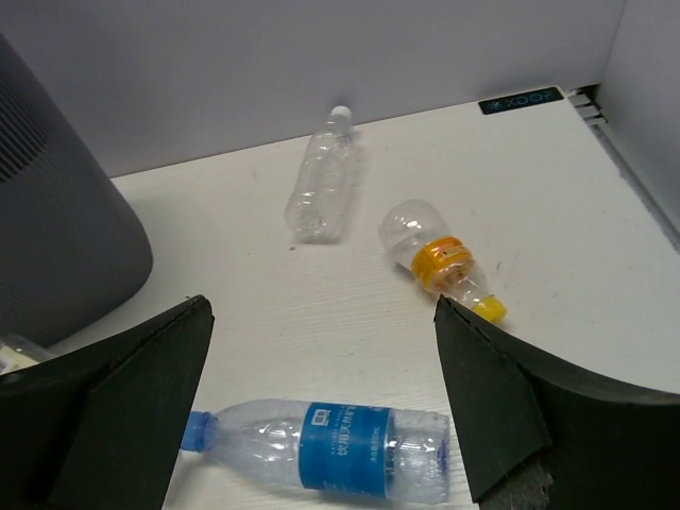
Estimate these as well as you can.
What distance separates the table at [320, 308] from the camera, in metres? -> around 0.443 metres
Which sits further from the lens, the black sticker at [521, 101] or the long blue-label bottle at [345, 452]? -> the black sticker
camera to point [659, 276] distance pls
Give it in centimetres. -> around 38.6 centimetres
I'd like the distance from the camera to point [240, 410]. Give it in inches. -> around 13.8 inches
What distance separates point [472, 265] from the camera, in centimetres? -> around 39.0 centimetres
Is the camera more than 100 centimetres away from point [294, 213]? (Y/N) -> N
